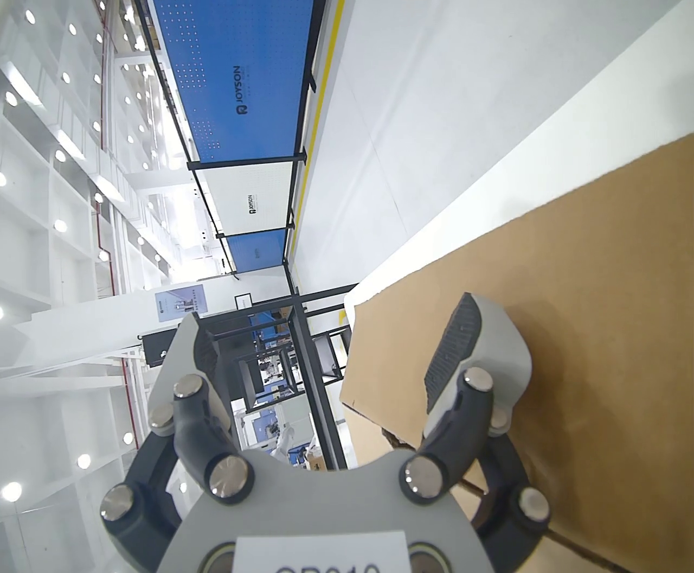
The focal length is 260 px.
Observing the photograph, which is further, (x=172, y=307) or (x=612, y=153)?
(x=172, y=307)

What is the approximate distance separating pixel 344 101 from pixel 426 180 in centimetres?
109.1

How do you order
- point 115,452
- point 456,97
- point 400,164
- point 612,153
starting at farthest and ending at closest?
point 115,452, point 400,164, point 456,97, point 612,153

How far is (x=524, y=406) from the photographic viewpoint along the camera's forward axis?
0.323ft

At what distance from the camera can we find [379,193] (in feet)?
5.474

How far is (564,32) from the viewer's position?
589mm

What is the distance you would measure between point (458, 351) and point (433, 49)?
1.411 meters

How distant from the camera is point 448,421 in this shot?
6.7 cm

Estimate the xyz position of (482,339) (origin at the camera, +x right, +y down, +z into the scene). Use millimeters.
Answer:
(42, 16, 77)

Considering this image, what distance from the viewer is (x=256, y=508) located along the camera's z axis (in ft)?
0.178

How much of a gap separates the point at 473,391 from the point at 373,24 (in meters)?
1.937

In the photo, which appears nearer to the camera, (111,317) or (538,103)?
(538,103)

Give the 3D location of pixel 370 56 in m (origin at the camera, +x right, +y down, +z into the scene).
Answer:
(0.171, -1.335, 1.425)

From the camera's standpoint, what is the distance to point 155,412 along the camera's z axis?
76mm

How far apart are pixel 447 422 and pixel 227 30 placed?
235.9 centimetres

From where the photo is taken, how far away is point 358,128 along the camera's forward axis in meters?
1.726

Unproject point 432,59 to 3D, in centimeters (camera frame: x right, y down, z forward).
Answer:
(38.5, -95.9, 102.9)

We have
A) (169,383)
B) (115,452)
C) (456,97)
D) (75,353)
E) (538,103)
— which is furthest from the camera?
(115,452)

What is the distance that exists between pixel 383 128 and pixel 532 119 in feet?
2.949

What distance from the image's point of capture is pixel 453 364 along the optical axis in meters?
0.083

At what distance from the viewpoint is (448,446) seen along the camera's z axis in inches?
2.48

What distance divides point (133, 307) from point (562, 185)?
13.441 ft

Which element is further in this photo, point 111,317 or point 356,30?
point 111,317
